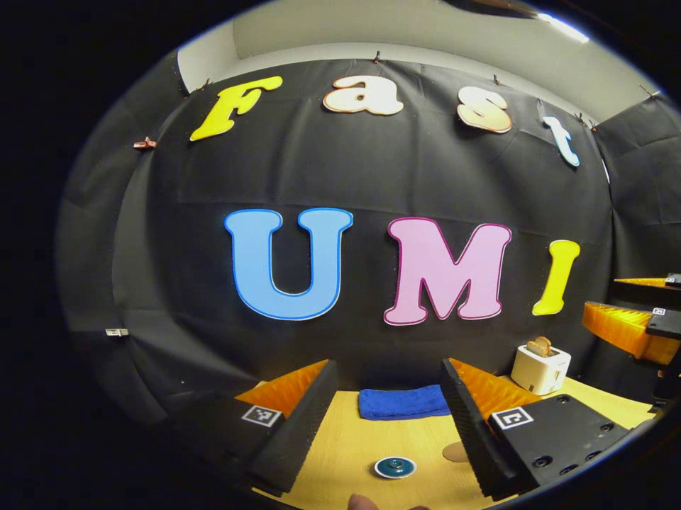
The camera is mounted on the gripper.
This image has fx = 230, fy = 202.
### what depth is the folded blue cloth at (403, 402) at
52.8 cm.

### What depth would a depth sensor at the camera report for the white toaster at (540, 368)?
38.5 cm.

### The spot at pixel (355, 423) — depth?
46.4 cm.

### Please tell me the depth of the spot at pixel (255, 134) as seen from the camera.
56.7 cm.

